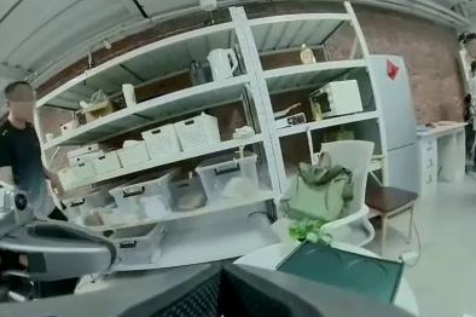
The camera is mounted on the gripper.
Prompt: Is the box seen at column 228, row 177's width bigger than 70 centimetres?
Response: nope

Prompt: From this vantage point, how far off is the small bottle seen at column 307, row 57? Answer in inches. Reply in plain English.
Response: The estimated depth of the small bottle seen at column 307, row 57 from the camera is 47.0 inches.

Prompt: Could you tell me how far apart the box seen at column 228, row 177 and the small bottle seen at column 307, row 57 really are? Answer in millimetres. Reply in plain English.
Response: The estimated distance from the small bottle seen at column 307, row 57 to the box seen at column 228, row 177 is 1111 millimetres.

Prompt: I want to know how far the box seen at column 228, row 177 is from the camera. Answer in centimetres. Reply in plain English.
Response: The z-distance from the camera to the box seen at column 228, row 177 is 123.8 centimetres.

